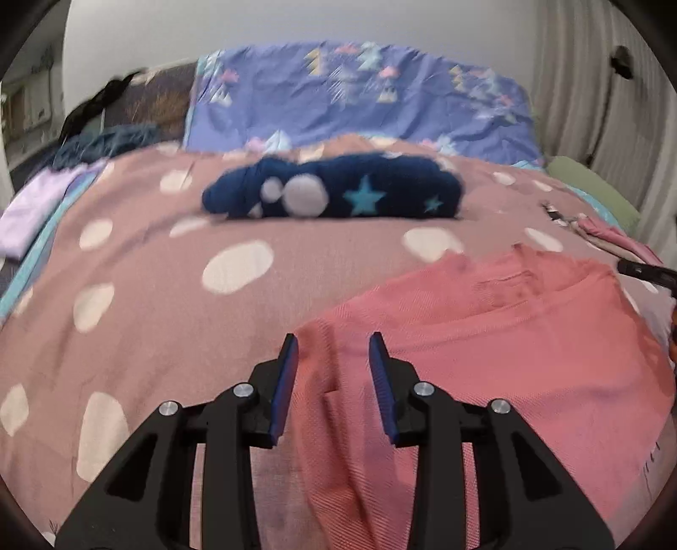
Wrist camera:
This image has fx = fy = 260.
the surface at <419, 182> farther than the surface at <188, 333> by (millimetres): 153
depth at the surface at <213, 204> (millimetres): 346
depth of the surface at <314, 282> (millimetres): 213
